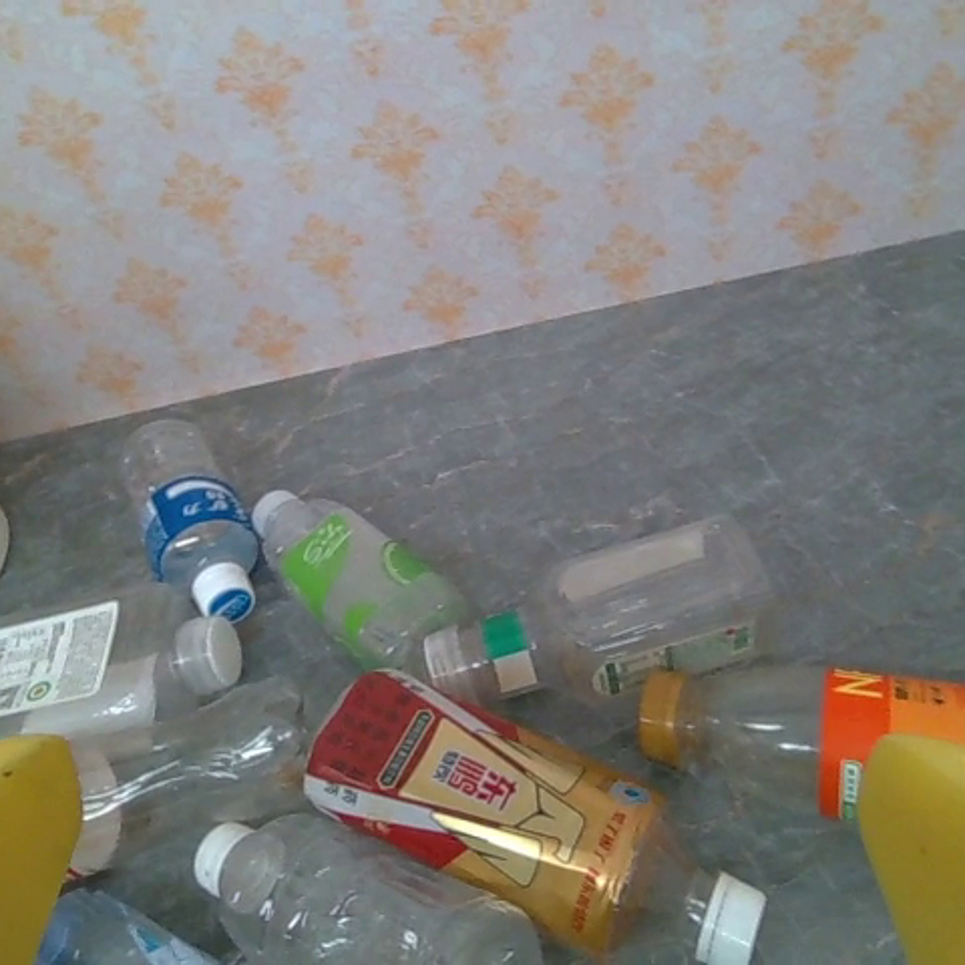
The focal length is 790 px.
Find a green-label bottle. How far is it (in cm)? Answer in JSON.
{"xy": [354, 573], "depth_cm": 40.1}
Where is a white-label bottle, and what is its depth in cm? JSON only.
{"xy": [57, 664], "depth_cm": 42.0}
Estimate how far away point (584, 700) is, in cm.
37.2
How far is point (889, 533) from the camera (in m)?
0.414
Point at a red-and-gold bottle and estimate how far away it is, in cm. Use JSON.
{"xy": [489, 805], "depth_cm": 29.6}
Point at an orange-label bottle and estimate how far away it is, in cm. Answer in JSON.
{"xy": [861, 726], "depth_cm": 29.1}
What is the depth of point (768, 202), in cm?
56.3
